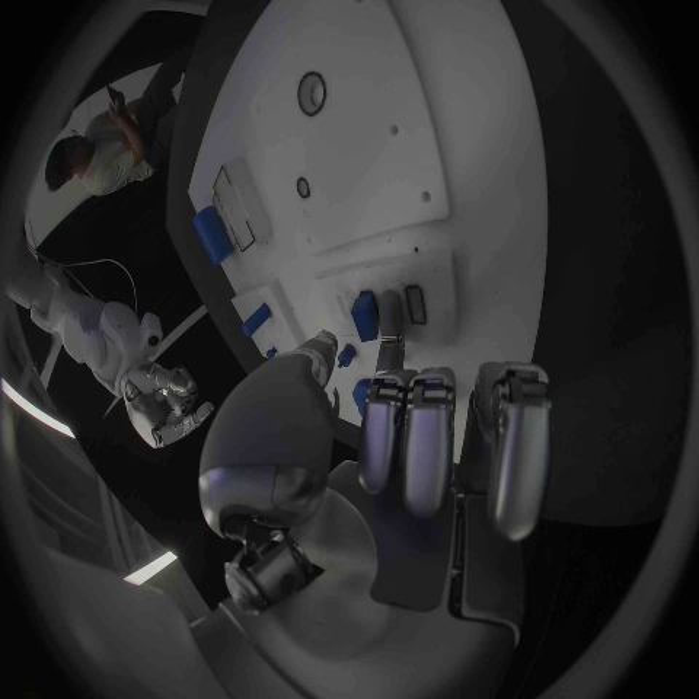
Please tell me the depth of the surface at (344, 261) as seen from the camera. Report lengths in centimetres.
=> ~14.7cm.
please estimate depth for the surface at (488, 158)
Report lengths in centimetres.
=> ~6.1cm.
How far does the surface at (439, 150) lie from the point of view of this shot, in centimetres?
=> ~7.3cm.
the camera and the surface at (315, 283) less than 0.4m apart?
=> Yes.
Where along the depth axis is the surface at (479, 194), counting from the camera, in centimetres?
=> ~7.4cm.
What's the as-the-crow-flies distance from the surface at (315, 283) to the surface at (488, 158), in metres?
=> ~0.145m.
